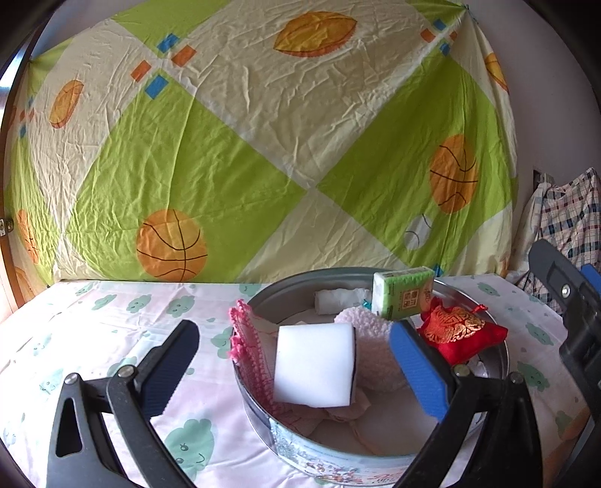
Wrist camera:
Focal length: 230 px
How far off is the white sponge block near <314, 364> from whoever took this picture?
Looks like 0.133 m.
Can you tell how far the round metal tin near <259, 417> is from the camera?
About 0.114 m from the camera.
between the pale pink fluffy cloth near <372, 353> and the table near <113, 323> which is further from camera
the table
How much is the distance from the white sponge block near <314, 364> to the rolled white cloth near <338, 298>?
Straight line: 0.193 m.
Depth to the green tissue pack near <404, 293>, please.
Roughly 0.210 m.
